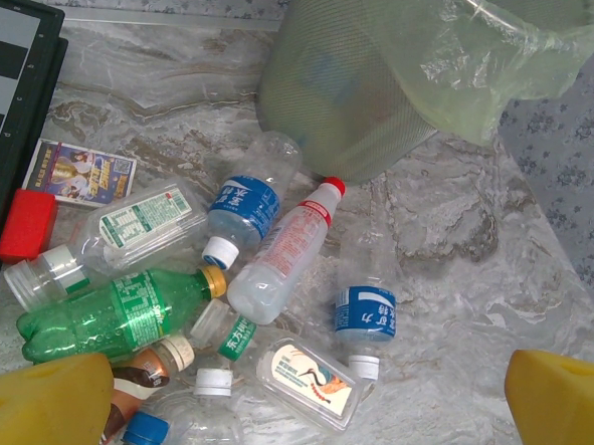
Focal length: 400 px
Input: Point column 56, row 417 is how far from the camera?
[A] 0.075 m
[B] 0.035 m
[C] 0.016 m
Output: [A] 0.075 m
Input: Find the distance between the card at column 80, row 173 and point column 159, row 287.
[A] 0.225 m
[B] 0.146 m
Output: [B] 0.146 m
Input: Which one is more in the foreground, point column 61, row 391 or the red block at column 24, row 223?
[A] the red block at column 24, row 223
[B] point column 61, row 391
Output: [B] point column 61, row 391
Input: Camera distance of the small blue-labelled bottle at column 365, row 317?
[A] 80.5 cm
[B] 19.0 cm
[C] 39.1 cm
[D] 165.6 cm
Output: [C] 39.1 cm
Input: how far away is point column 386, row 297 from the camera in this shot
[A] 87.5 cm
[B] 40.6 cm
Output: [B] 40.6 cm
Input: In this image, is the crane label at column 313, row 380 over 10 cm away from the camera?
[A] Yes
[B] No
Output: [A] Yes
